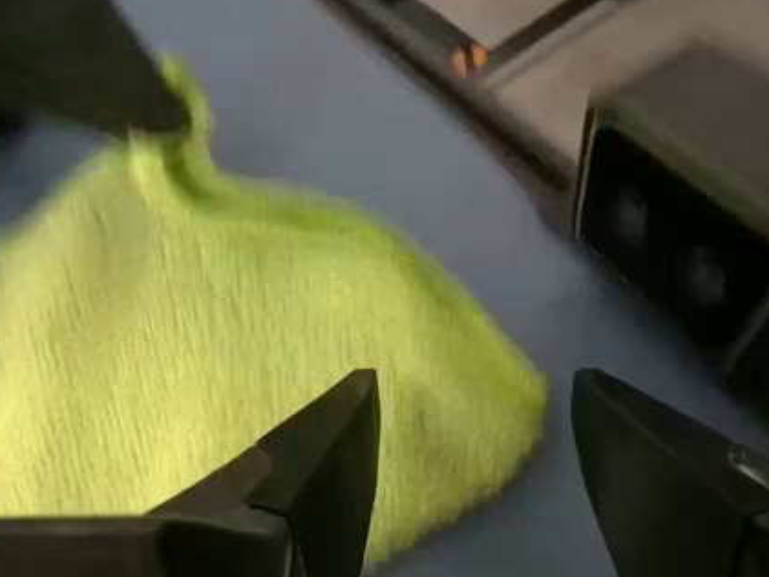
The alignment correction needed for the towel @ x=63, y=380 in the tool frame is 108 millimetres left and 22 millimetres down.
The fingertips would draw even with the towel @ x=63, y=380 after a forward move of 47 millimetres.
